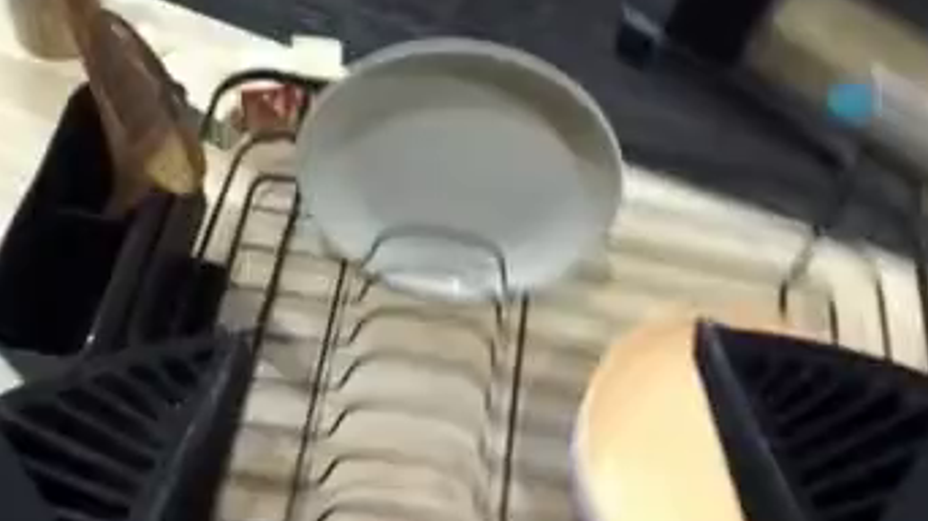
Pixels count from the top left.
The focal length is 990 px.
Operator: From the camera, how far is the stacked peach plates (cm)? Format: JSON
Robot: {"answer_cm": 51.2}
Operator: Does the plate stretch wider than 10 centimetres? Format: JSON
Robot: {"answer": true}
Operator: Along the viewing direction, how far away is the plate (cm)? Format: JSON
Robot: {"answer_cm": 54.5}
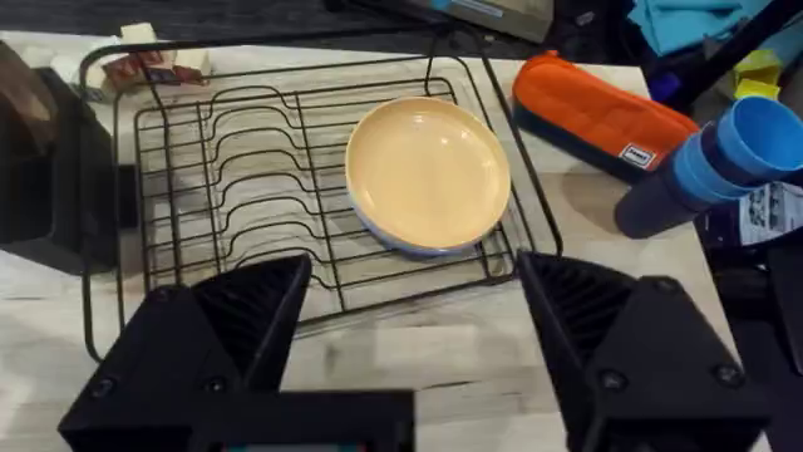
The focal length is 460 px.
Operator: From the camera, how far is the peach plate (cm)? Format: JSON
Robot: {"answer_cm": 49.6}
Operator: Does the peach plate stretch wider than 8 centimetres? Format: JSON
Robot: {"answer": true}
